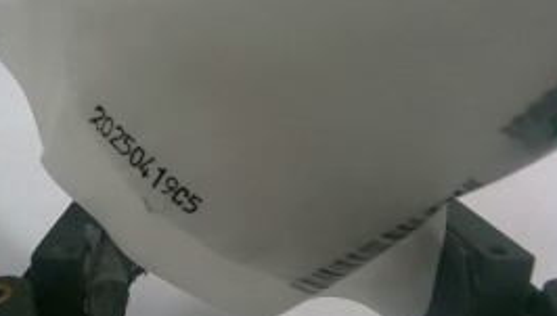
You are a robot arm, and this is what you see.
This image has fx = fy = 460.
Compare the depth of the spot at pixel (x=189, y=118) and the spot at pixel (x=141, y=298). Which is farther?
the spot at pixel (x=141, y=298)
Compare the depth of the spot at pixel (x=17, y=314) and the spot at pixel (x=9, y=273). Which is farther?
the spot at pixel (x=9, y=273)
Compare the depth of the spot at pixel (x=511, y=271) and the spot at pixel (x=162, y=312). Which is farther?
the spot at pixel (x=162, y=312)
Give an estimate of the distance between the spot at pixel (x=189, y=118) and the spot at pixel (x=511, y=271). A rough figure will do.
5 centimeters
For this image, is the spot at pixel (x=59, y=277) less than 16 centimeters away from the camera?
yep
